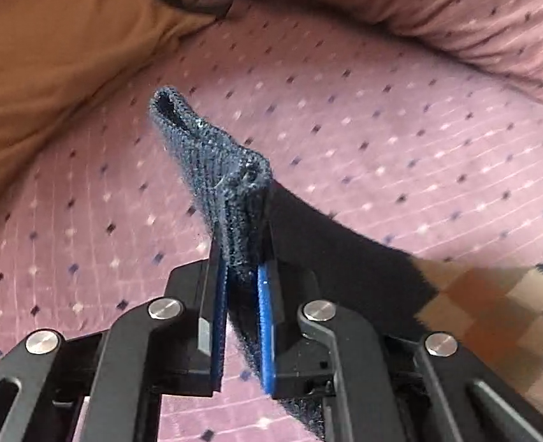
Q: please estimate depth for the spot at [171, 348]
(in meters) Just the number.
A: 0.076
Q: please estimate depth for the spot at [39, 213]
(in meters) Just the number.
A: 0.312
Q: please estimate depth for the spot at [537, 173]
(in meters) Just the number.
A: 0.356
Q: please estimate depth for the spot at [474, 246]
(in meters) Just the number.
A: 0.309
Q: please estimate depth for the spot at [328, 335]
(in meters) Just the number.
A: 0.074
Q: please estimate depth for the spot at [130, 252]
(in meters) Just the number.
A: 0.298
